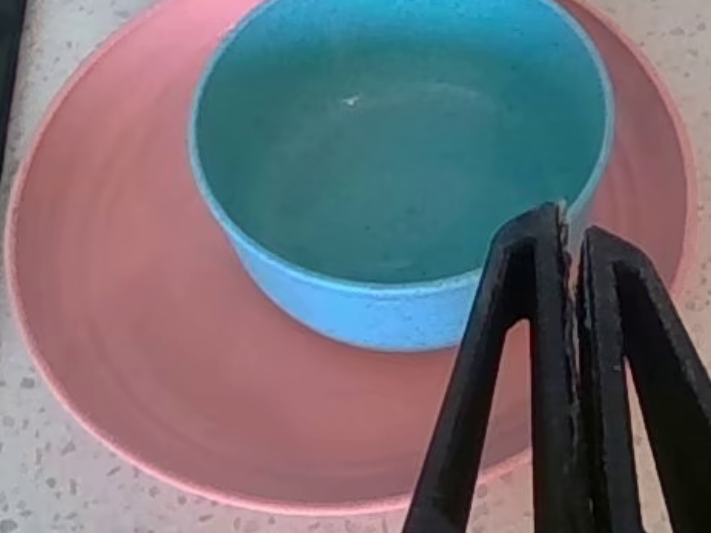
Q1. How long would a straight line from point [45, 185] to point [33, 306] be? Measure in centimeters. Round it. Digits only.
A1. 4

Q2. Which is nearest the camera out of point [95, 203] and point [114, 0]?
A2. point [95, 203]

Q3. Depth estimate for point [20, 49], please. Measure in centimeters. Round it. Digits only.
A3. 37

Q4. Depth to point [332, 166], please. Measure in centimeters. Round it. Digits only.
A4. 31

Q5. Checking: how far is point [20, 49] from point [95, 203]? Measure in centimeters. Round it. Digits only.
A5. 9

